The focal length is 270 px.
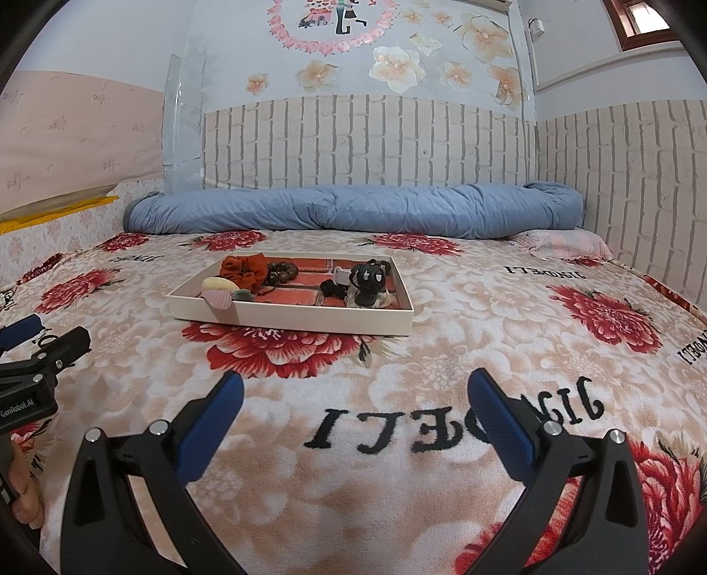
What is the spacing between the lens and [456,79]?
3.318 feet

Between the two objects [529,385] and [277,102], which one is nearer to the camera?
[529,385]

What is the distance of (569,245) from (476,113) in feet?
2.74

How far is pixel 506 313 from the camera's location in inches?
14.10

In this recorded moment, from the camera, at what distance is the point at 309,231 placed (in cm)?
89.3

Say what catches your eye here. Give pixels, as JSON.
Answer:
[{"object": "bead bracelet", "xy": [279, 273]}]

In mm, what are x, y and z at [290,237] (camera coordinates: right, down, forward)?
(-195, -157, 796)

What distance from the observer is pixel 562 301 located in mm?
405

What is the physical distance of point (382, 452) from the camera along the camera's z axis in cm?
16.8

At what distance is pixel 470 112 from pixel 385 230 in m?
0.88

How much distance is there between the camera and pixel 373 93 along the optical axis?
1.08 metres

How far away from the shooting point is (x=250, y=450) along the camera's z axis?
16.0 cm

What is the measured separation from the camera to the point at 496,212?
826mm

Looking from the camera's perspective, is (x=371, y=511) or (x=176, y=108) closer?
(x=371, y=511)

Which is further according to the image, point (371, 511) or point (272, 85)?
point (272, 85)

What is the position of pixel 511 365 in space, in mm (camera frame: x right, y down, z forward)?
(169, 81, 251)

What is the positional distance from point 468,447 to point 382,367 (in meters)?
0.12

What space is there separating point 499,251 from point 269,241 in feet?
2.29
